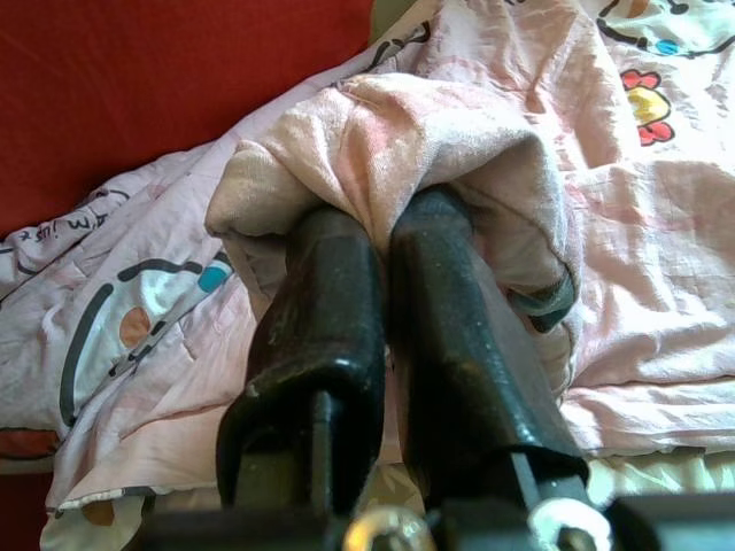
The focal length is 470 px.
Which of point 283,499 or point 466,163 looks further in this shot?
point 466,163

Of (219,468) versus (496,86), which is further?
(496,86)

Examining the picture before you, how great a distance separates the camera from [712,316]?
1.090 ft

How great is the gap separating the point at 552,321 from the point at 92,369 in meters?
0.39

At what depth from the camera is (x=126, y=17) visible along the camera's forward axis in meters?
0.34

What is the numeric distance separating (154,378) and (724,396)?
42.1 centimetres

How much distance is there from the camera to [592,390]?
13.10 inches

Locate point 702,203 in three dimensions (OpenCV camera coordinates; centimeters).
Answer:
(26.0, -5.3, 35.4)

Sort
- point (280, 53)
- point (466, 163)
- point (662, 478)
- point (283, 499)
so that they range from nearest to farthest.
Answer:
point (283, 499) → point (466, 163) → point (662, 478) → point (280, 53)

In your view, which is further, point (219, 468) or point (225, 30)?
point (225, 30)

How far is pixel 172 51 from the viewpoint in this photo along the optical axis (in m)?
0.40

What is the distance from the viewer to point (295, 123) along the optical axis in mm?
87

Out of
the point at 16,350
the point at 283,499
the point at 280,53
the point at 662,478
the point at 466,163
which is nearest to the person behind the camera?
the point at 283,499

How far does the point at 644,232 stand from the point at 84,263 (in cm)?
47.1

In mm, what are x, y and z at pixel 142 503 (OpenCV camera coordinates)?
(-148, 153, 304)

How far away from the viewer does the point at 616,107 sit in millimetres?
494

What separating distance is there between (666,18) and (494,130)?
69.4 cm

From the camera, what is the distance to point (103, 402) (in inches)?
14.88

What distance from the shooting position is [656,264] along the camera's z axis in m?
0.35

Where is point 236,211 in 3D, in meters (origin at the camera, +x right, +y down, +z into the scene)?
(-0.025, -0.011, 0.087)

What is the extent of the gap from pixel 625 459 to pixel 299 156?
33.8cm

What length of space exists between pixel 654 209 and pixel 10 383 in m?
0.53

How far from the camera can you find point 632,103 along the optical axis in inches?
20.02
